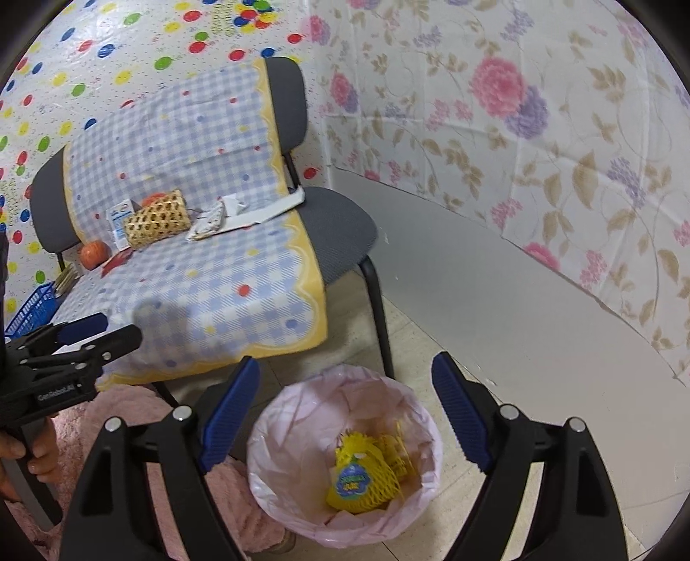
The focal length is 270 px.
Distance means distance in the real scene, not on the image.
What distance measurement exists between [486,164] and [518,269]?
202 millimetres

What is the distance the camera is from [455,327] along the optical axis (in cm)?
65.9

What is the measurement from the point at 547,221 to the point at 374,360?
579mm

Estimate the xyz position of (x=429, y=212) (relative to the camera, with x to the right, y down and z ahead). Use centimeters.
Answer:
(19.9, -18.3, 57.6)

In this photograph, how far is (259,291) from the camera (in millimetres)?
292

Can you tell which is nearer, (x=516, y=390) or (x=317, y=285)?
(x=317, y=285)

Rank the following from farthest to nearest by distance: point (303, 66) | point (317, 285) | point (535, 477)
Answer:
point (303, 66) → point (535, 477) → point (317, 285)

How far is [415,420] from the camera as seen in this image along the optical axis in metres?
0.36

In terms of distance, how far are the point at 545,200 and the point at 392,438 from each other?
0.47 metres

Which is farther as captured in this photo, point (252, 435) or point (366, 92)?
point (366, 92)

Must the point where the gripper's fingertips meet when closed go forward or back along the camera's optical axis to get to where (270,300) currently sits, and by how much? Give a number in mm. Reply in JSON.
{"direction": "forward", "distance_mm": 164}

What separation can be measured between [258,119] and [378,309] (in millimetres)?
483

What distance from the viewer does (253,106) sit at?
0.46m

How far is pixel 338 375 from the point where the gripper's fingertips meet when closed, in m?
0.29

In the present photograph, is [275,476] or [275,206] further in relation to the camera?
[275,206]

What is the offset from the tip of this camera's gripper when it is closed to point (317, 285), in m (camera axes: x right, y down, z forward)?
(-0.031, -0.043, 0.175)

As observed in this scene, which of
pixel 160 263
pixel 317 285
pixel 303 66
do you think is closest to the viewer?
pixel 317 285

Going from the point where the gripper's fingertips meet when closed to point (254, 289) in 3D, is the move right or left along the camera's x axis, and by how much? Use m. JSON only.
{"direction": "left", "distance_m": 0.103}

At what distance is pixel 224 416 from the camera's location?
0.241ft

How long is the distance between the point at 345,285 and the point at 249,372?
91.1 cm

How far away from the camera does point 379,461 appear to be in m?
0.37

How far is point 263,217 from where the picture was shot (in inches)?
17.24

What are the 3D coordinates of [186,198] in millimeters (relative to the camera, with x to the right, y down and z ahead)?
(-363, -215, 511)

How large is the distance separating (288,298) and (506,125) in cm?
43.1

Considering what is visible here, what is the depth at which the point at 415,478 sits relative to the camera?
1.044ft

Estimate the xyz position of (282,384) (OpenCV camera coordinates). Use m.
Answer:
(-0.174, 0.263, 0.708)

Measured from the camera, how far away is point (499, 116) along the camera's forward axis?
1.027 ft
